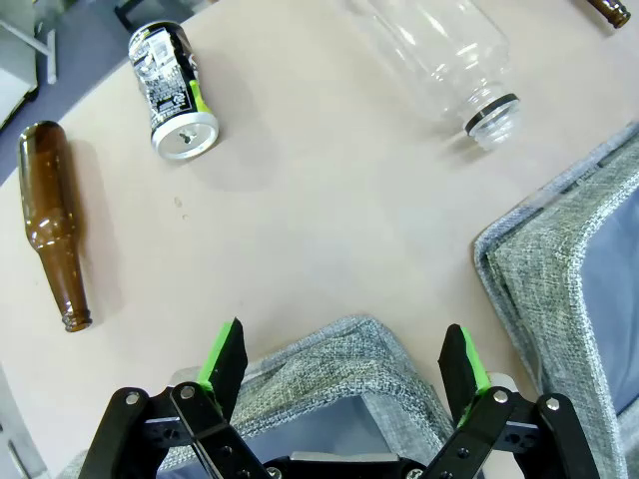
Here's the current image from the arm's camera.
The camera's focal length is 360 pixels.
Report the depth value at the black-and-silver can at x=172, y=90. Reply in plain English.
Around 22.5 cm.
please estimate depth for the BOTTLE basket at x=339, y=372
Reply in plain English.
The depth is 15.6 cm.
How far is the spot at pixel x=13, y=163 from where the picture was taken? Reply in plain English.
I'd say 126.9 cm.
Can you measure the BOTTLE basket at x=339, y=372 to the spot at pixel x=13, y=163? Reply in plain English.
It comes to 191.4 cm.
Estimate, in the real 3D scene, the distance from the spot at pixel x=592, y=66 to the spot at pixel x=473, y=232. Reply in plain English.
I'd say 20.0 cm.
